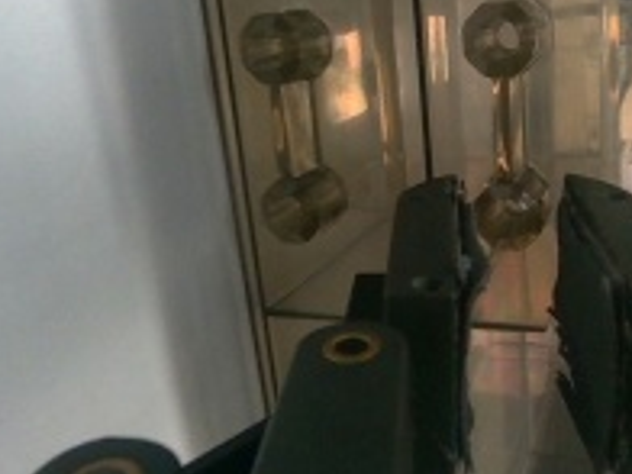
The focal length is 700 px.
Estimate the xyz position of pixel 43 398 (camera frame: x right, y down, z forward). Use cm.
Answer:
(-3.5, 2.1, 10.1)

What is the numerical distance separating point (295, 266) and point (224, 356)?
2.8 cm

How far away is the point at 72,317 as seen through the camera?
4.07 inches

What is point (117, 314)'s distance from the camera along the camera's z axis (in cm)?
11.0

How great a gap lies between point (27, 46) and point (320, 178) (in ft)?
0.153

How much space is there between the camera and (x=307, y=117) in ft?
0.379

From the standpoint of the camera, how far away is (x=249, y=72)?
11.3cm

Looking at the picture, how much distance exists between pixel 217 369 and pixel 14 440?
0.129ft

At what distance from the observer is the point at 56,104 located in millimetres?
97

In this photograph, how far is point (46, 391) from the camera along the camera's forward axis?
101 millimetres

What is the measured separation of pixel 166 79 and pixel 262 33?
17 millimetres

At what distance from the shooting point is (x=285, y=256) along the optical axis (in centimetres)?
11.7

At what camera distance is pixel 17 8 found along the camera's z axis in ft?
0.300

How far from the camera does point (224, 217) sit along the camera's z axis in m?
0.129

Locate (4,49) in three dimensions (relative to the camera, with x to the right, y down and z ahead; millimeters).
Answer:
(-36, -23, 91)

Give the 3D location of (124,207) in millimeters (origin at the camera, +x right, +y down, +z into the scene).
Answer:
(-27, -4, 109)
